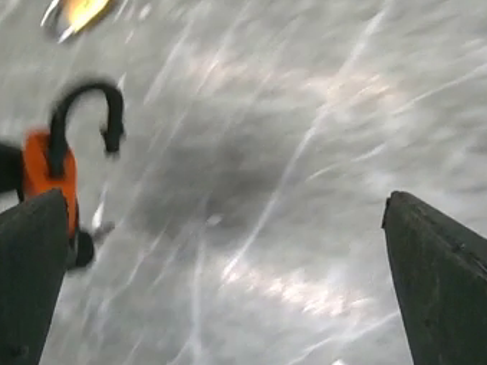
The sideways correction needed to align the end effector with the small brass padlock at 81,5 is 10.7 cm to the left.
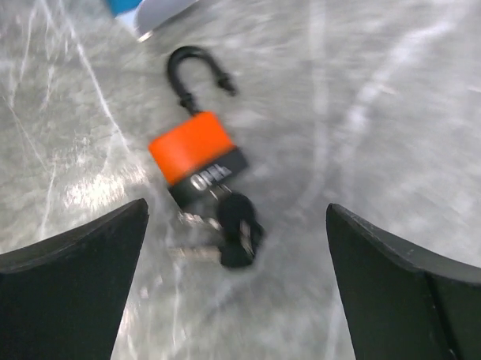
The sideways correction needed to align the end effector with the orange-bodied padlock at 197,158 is 2.2 cm to the left.
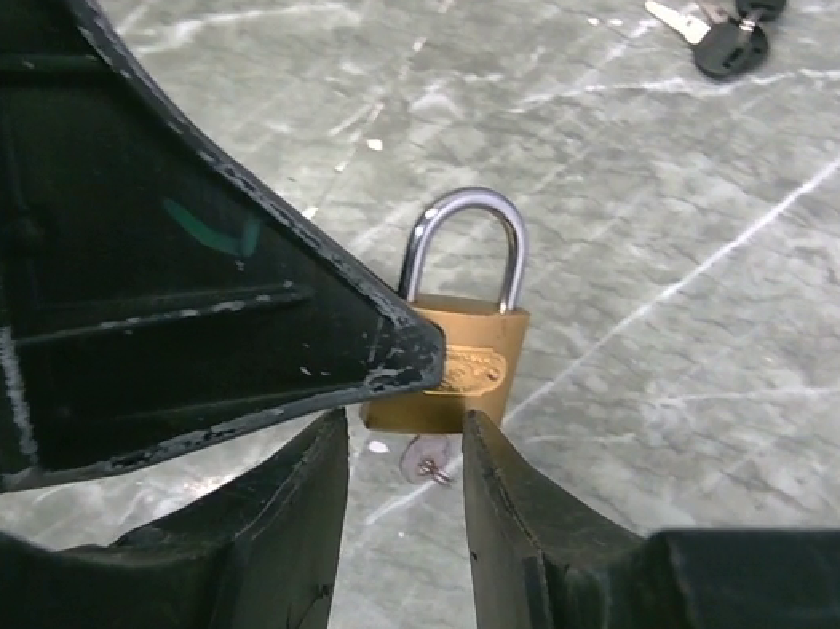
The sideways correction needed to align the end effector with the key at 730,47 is 14.2 cm to the right.
